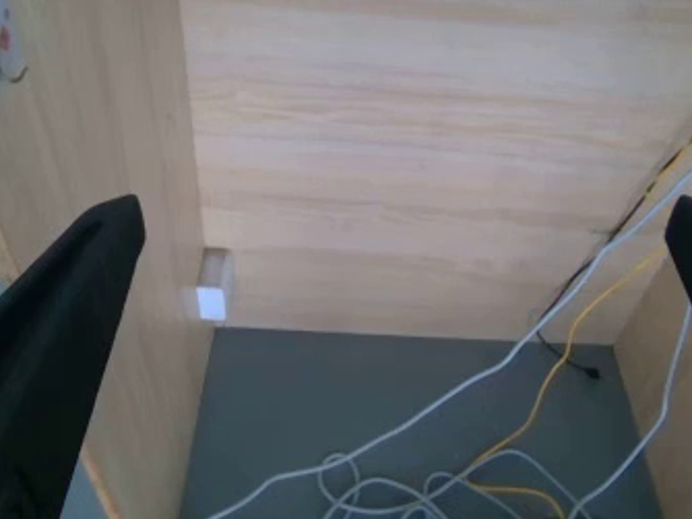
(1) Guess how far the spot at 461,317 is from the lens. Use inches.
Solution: approximately 47.3in
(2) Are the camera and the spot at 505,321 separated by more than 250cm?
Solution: no
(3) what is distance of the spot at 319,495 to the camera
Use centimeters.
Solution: approximately 105.3cm
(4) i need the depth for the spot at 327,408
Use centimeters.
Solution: approximately 113.4cm
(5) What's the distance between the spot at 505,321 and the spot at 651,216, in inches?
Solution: approximately 12.2in
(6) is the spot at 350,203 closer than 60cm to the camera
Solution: no
